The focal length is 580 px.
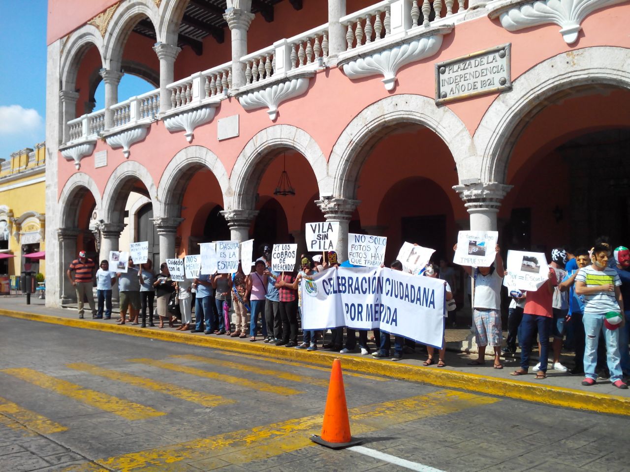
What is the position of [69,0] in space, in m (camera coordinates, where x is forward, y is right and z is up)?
(19.83, -8.37, 8.02)

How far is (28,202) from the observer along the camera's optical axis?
29.5m

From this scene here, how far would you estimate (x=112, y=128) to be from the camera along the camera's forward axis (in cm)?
1795

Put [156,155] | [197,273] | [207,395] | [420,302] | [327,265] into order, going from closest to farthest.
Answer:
[207,395] → [420,302] → [327,265] → [197,273] → [156,155]

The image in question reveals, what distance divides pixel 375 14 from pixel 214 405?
8239 mm

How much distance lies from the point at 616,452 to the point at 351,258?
5535mm

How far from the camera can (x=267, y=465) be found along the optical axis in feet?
15.0

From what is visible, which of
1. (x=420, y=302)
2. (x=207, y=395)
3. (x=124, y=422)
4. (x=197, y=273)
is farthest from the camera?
(x=197, y=273)

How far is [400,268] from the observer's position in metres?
9.99

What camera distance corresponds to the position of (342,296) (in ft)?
32.8

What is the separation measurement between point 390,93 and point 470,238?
3.65m

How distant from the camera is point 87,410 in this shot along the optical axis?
20.5 feet

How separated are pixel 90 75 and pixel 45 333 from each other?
1079 cm

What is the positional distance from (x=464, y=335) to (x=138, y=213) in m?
16.3

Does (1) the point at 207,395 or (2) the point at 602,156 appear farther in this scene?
(2) the point at 602,156

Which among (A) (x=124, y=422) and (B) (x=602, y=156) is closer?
(A) (x=124, y=422)

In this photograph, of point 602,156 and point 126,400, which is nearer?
point 126,400

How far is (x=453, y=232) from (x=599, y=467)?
11.2 metres

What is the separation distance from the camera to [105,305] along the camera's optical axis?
60.8 ft

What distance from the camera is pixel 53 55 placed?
2038cm

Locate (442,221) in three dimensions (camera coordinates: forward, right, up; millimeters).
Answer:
(15742, 3441, 393)

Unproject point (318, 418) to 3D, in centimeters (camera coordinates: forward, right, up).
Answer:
(598, 4, -187)

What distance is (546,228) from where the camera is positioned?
550 inches
